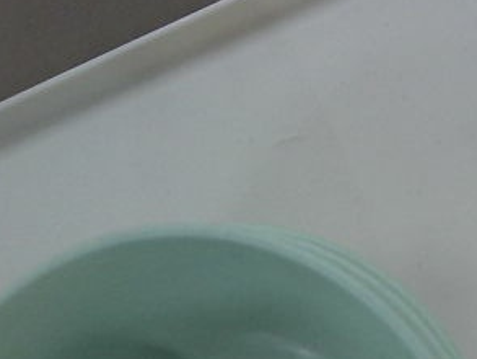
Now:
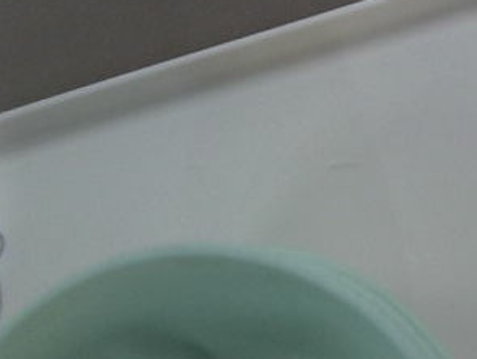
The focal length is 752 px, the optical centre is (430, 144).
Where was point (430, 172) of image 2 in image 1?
[379, 133]
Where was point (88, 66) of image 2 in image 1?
[17, 76]
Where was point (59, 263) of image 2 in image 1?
[12, 280]
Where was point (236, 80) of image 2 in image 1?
[171, 69]
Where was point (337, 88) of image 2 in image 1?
[274, 63]
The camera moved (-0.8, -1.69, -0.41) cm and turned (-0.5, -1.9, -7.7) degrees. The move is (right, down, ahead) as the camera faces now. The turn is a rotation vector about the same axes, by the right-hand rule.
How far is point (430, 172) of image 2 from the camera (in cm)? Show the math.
In image 1: (379, 133)
Lens distortion: small
Without the rotation = (379, 133) rotated by (0.5, 1.9, 7.7) degrees = (406, 121)
Disparity in y = 121 - 172 = -51 px
Pixels from centre = 121 - 144 = -23 px
Depth = (focal length * move down - pixels from centre * move ahead) / disparity = (752 * (-1.69) - (-23) * (-0.41)) / (-51) = (-1270.88 - 9.43) / (-51) = -1280.31 / (-51) = 25.1 cm
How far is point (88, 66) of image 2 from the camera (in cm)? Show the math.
In image 1: (17, 76)
Lens distortion: small
Without the rotation = (17, 76) rotated by (0.5, 1.9, 7.7) degrees = (61, 18)
Disparity in y = 18 - 66 = -48 px
Pixels from centre = 18 - 144 = -126 px
Depth = (focal length * move down - pixels from centre * move ahead) / disparity = (752 * (-1.69) - (-126) * (-0.41)) / (-48) = (-1270.88 - 51.66) / (-48) = -1322.54 / (-48) = 27.6 cm
